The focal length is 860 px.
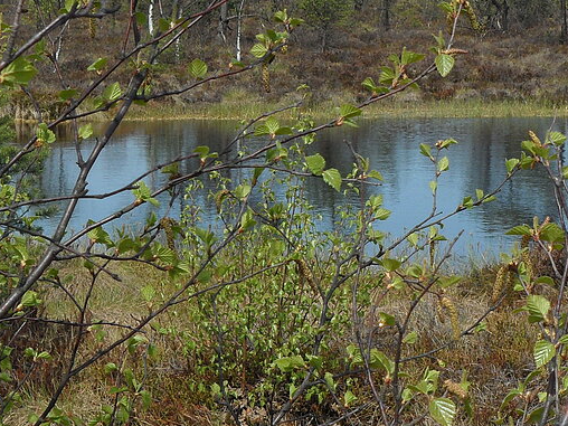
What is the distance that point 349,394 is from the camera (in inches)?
86.3

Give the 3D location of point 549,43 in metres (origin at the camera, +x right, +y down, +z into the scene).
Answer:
(13.41, -8.56, 42.20)

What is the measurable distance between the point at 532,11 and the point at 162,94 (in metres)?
48.5

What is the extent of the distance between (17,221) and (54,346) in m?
4.27

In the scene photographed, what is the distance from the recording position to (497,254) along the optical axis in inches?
362

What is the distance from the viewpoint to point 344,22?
4257 cm

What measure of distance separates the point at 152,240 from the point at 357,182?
541 millimetres

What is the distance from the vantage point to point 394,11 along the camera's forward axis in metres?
49.3

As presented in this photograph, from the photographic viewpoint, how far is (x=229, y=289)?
4.81 meters

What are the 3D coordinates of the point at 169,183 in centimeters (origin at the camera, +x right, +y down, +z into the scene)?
(-22, -6, 165)

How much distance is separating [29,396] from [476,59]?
118 ft

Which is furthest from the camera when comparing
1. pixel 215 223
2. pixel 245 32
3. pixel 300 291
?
pixel 245 32

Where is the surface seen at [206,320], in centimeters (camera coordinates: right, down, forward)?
(-42, 59, 489)

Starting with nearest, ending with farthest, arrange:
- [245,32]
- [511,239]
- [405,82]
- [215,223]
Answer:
[405,82] → [215,223] → [511,239] → [245,32]

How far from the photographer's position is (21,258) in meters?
2.13

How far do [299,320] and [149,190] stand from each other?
3377 millimetres

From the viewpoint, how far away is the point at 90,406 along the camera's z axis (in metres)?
4.91

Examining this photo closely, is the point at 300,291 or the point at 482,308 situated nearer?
the point at 300,291

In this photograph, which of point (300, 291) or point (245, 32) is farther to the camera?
point (245, 32)

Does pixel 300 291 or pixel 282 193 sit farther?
pixel 282 193

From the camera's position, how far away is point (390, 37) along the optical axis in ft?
146

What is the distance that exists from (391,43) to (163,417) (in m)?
39.5

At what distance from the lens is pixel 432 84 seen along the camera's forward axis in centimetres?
3410
